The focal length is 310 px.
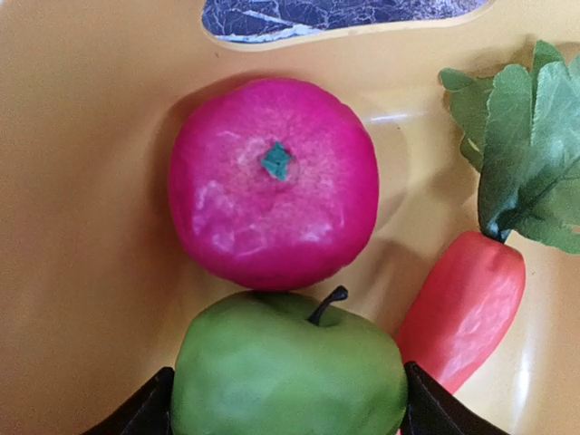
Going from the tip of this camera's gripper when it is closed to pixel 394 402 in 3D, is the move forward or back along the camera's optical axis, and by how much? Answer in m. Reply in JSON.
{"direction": "back", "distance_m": 0.019}

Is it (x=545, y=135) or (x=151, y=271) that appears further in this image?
(x=151, y=271)

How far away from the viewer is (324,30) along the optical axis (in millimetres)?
137

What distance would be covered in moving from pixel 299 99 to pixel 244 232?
0.125 ft

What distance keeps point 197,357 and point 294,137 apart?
0.063 metres

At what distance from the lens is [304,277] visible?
86 millimetres

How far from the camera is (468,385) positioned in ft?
0.441

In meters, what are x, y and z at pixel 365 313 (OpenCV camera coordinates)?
(0.039, 0.045, 0.139)

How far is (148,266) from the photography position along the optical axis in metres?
0.112

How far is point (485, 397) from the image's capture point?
0.133m

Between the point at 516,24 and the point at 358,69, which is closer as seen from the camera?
the point at 516,24

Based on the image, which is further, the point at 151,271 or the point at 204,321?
the point at 151,271

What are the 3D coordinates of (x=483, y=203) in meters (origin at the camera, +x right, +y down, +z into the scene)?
(0.077, -0.006, 0.103)

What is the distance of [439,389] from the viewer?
7.0 cm

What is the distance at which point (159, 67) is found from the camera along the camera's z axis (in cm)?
7.5

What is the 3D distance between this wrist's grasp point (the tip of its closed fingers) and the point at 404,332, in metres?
0.054

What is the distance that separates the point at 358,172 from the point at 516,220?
0.067 meters

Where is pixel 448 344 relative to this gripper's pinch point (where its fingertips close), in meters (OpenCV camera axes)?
(0.058, -0.008, 0.004)

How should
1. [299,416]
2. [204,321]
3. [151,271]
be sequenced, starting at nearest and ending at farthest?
[299,416]
[204,321]
[151,271]

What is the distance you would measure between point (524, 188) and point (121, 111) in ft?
0.434

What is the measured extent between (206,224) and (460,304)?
3.50 inches

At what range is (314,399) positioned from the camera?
0.064m

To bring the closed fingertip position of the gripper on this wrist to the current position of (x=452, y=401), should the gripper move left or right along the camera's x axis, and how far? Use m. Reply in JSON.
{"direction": "right", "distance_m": 0.042}

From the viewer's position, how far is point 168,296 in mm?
124

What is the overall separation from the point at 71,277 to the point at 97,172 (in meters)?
0.033

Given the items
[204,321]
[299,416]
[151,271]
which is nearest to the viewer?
[299,416]

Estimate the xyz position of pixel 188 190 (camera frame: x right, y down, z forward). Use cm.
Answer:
(-2.5, -0.7, 8.0)
